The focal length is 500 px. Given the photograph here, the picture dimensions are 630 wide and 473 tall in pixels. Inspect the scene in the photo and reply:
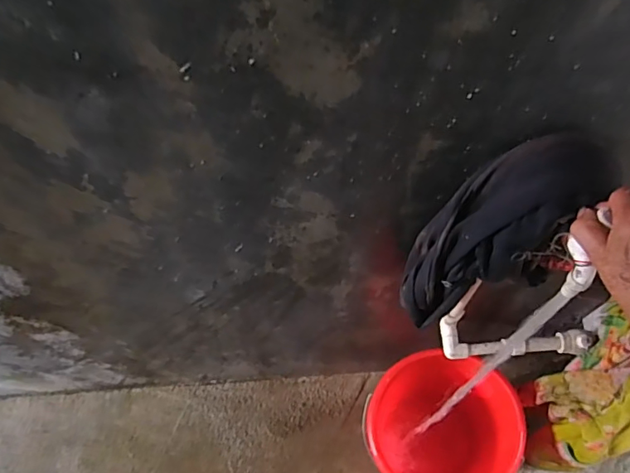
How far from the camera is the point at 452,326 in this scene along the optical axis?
2.947ft

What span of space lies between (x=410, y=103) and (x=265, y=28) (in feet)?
0.453

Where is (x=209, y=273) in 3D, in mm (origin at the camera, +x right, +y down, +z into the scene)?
(-146, 57, 736)

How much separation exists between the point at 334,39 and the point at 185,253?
386 mm

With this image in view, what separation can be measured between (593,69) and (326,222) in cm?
32.6

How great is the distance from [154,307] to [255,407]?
0.523 meters

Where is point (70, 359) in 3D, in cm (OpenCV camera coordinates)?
(-49.2, 25.9, 106.9)

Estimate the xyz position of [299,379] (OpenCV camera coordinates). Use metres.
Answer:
(-0.035, 0.375, 1.274)

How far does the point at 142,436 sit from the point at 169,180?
94.0cm

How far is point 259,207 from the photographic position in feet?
1.932

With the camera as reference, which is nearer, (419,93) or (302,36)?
(302,36)

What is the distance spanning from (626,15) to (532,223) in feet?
0.587

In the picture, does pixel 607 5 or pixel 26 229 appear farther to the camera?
pixel 26 229

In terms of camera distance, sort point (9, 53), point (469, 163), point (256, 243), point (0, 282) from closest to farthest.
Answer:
point (9, 53) → point (469, 163) → point (256, 243) → point (0, 282)

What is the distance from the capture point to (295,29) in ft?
1.266

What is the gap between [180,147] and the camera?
0.499 m

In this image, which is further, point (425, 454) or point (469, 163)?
point (425, 454)

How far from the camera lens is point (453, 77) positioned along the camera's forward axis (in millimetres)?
423

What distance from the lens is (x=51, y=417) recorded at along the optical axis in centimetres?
133.0

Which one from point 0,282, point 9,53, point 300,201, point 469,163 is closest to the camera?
point 9,53

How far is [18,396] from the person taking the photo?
4.298 ft

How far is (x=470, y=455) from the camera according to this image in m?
1.068

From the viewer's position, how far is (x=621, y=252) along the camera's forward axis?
0.378 meters
